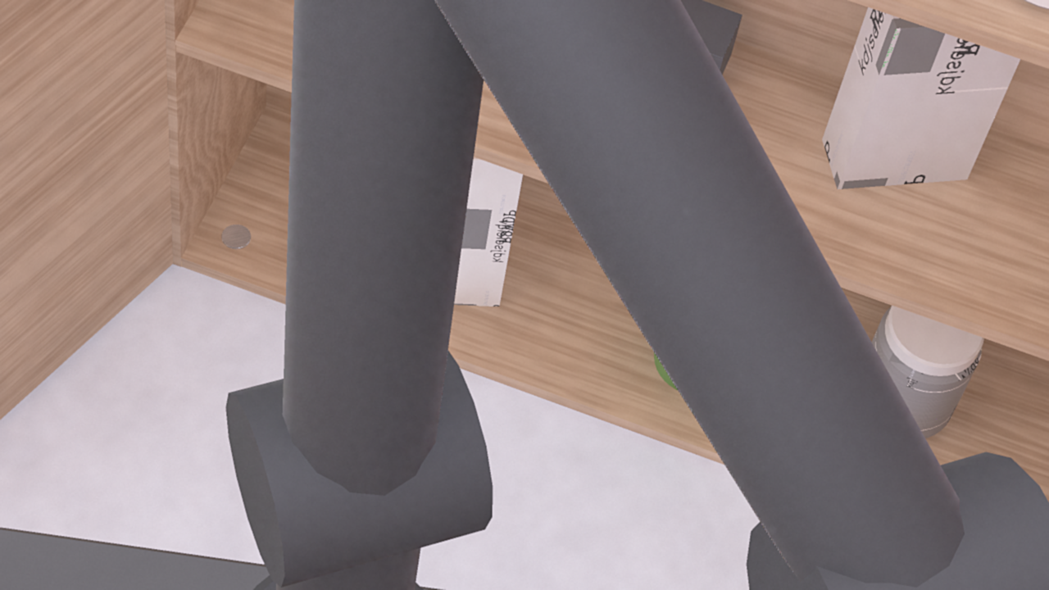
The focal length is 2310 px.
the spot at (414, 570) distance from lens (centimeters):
69
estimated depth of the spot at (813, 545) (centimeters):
52
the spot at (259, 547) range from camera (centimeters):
66
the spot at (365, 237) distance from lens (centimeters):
53
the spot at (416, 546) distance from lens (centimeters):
65
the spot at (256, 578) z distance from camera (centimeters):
80
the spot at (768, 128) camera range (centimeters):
157
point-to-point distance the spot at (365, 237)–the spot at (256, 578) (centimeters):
30
